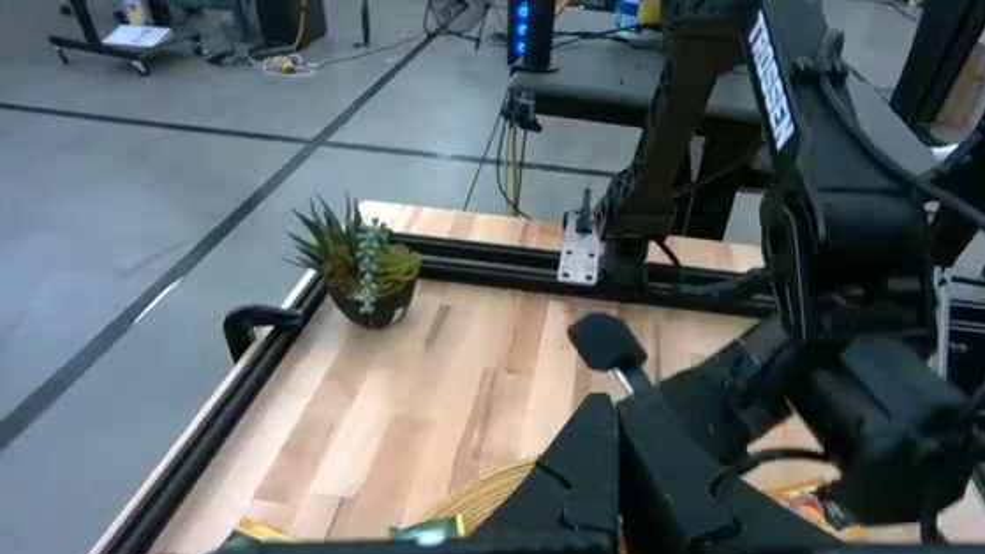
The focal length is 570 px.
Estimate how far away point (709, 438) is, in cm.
29.7
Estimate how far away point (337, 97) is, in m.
3.475
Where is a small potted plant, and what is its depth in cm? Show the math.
Pixel: (365, 265)
Edge pixels: (308, 212), (405, 309)
Size in pixels = sqrt((405 - 308)**2 + (309 - 212)**2) = 137 px
Actual size ~ 14.8 cm
Depth = focal length * actual size / size in pixels = 570 * 14.8 / 137 = 61.6 cm
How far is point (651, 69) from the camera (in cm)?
103.6
